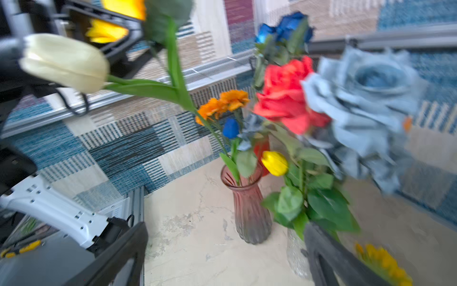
**Scanning the image like a line of English text, which would you come to first, the pink vase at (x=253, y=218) or the white tulip at (x=61, y=60)?**
The white tulip.

**If you rotated the image a full 360 degrees, which side of the yellow tulip at (x=273, y=160) would the white tulip at (x=61, y=60) be on, left or right?**
Left.

**Would a student be correct in claiming the camera is closer to the pink vase than to the yellow tulip at (x=273, y=160)?**
No.

**If a portrait-mode effect kept the foreground crisp and blurred the background, which of the red rose at (x=281, y=104) or the yellow tulip at (x=273, y=160) would end up blurrier?**
The yellow tulip.

**Moving straight at a fixed speed, which of the pink vase or the red rose at (x=281, y=104) would take the camera fewer seconds to touch?**
The red rose.

